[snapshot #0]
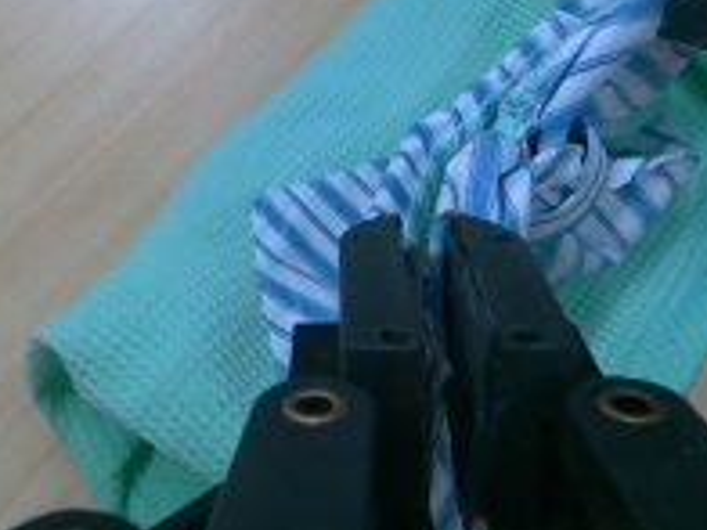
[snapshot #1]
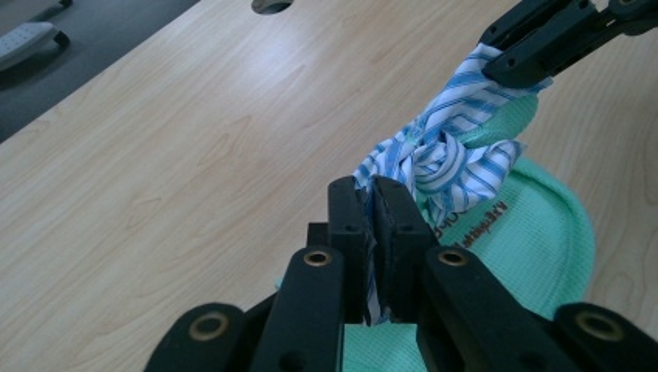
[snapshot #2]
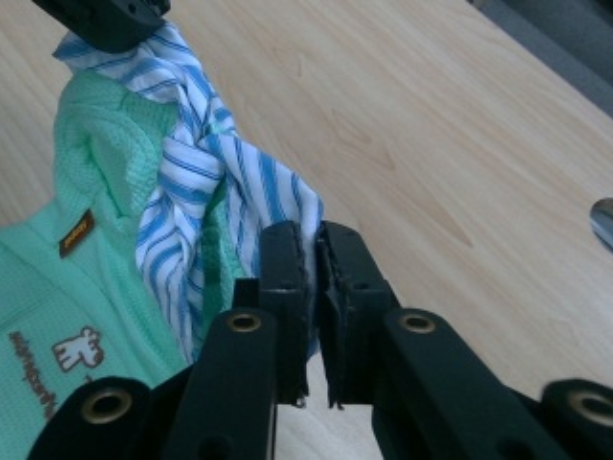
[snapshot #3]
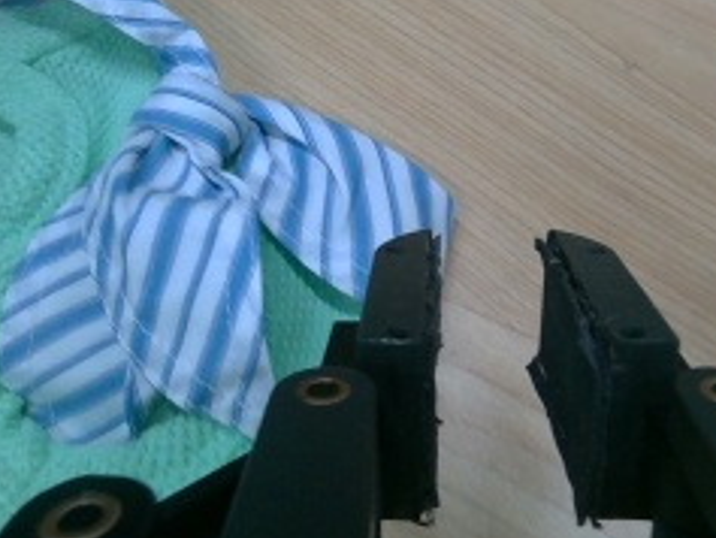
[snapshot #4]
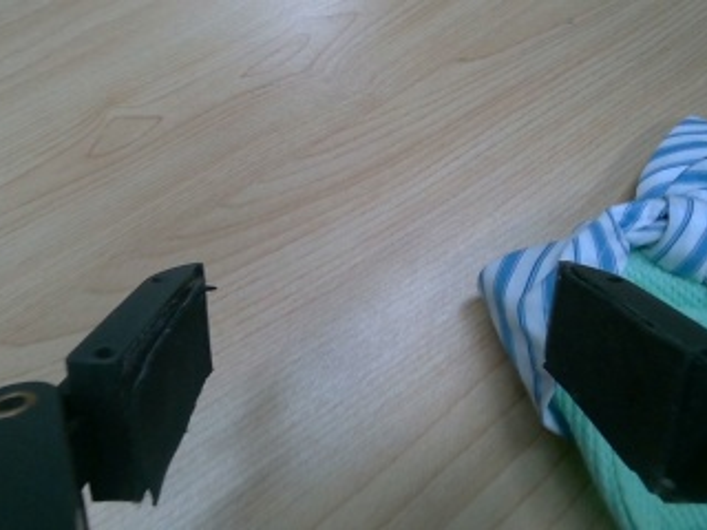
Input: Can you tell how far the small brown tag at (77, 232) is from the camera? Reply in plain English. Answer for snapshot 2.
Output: The camera is separated from the small brown tag at (77, 232) by 8.8 in.
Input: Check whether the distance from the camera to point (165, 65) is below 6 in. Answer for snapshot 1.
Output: no
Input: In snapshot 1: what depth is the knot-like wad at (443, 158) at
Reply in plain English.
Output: The distance from the camera to the knot-like wad at (443, 158) is 5.1 in.
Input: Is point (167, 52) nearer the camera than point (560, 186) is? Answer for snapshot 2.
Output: yes
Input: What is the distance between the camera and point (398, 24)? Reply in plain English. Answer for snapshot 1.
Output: Point (398, 24) has a depth from the camera of 12.8 in.
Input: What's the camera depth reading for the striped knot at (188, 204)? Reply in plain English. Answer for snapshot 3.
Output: The camera sees the striped knot at (188, 204) at a depth of 5.5 in.
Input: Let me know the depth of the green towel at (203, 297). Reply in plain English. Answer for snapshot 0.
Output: From where the picture was taken, the green towel at (203, 297) is about 7.3 in away.
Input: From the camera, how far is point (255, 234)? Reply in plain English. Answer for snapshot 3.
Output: Along the camera's viewing axis, point (255, 234) is 5.5 in out.
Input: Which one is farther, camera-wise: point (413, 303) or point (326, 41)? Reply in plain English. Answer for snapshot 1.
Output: Looking at point (413, 303) and point (326, 41), the one further back is point (326, 41).
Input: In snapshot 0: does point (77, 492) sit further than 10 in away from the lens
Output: no
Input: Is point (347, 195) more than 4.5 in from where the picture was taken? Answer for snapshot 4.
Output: yes
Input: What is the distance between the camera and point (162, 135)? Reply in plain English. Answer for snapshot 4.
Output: From the lens, point (162, 135) is about 7.2 in away.
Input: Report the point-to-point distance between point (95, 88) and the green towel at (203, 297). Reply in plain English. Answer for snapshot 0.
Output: In the real scene, point (95, 88) and the green towel at (203, 297) are separated by 3.5 in, point to point.
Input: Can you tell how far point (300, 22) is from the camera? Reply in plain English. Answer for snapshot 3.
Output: Point (300, 22) sits 7.5 in from the camera.
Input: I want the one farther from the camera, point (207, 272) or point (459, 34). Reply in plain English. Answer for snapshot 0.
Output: Of point (207, 272) and point (459, 34), the one sitting further away is point (459, 34).
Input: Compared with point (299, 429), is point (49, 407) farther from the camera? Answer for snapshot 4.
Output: no
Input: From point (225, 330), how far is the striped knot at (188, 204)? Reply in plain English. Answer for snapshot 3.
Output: The actual distance between point (225, 330) and the striped knot at (188, 204) is close to 1.1 in.
